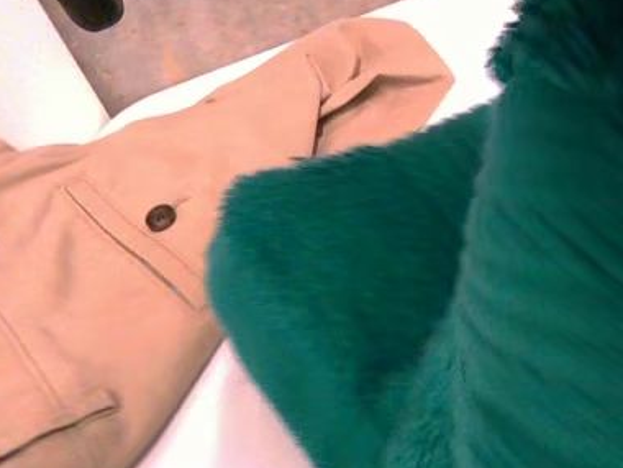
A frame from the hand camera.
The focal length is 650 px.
Seen from the camera, the surface at (113, 335) lies at a depth of 28.7 cm.
Seen from the camera, the surface at (392, 46) lies at a depth of 45.9 cm.
Seen from the camera, the surface at (10, 191) lies at a depth of 35.5 cm.
Seen from the camera, the surface at (233, 442) lies at a depth of 23.9 cm.
Seen from the camera, the surface at (117, 431) lies at a depth of 25.4 cm.
Seen from the camera, the surface at (436, 81) lies at a depth of 40.3 cm.
The surface at (302, 7) sits 62.2 cm from the camera.
